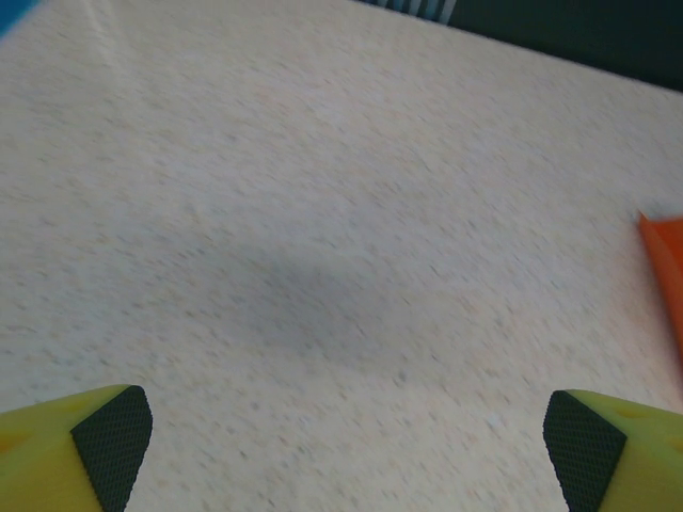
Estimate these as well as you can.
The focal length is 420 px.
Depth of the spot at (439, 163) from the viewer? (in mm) 368 mm.
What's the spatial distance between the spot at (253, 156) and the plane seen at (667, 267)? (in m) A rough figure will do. 0.34 m.
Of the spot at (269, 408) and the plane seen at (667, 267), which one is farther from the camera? The plane seen at (667, 267).
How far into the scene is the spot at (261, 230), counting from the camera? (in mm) 309 mm.
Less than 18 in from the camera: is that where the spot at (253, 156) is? Yes.
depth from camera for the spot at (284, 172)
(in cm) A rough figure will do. 34 cm.
